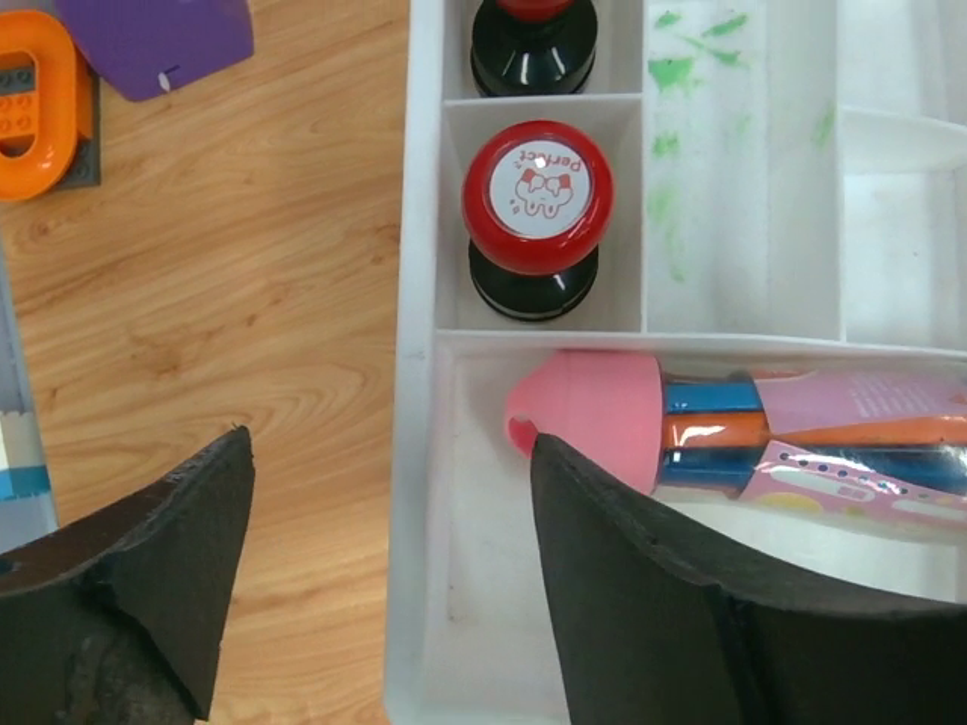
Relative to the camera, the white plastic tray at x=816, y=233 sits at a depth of 18 centimetres.
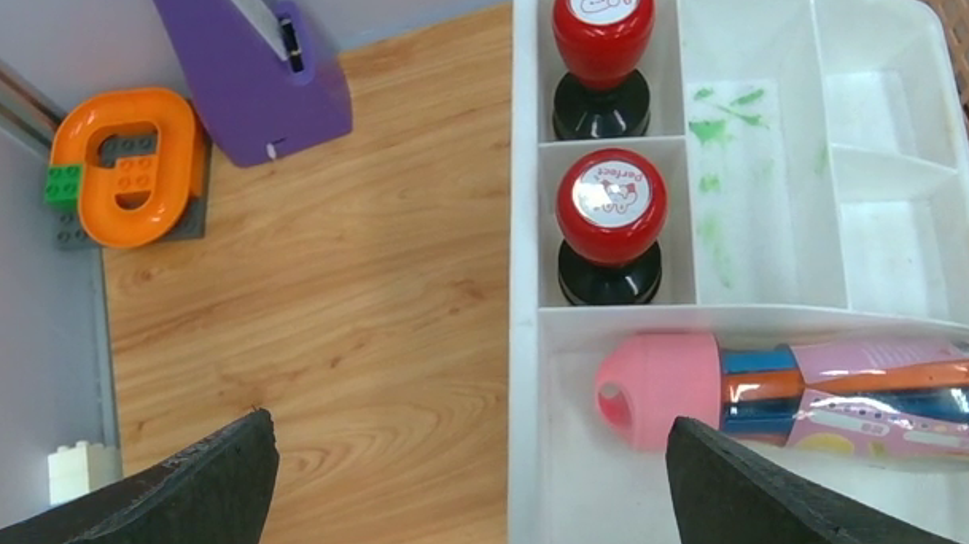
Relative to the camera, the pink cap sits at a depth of 23 centimetres.
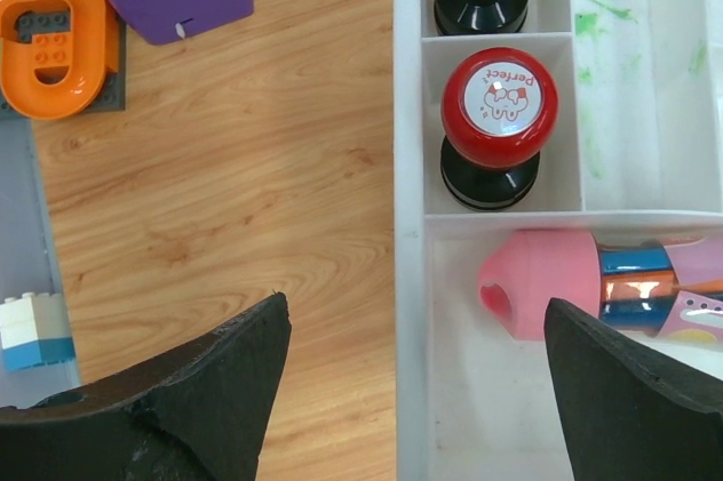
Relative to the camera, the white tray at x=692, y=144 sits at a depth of 20 centimetres.
